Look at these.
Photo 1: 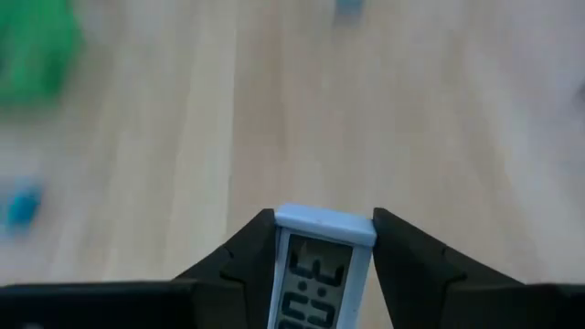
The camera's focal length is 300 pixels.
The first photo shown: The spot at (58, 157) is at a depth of 262mm.
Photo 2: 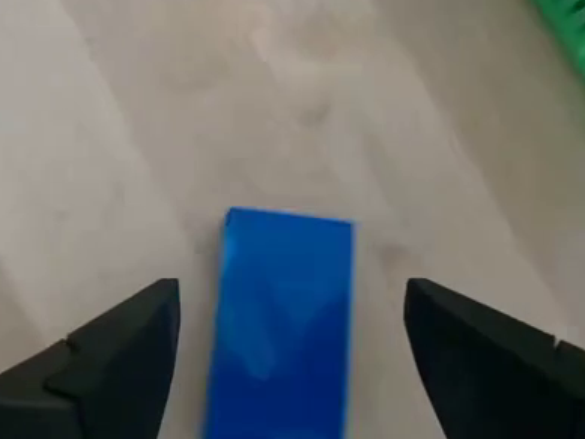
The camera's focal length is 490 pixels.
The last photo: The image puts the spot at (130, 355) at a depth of 72mm.
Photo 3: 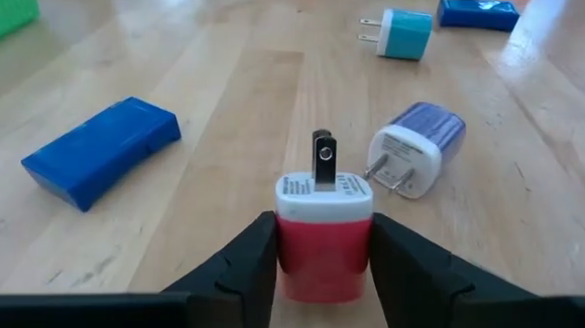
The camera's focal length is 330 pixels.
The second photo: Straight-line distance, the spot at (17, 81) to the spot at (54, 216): 42mm.
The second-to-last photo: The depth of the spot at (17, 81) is 134mm.
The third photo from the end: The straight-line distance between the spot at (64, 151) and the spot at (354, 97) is 260mm.
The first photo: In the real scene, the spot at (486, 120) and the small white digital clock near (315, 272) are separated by 187mm, point to point.
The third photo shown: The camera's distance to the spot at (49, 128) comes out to 171mm.
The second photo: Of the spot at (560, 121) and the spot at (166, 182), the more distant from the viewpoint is the spot at (560, 121).
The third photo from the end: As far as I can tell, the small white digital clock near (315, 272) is 94mm from the camera.
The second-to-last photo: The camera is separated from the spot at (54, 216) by 130mm.
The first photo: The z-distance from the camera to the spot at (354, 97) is 239mm.
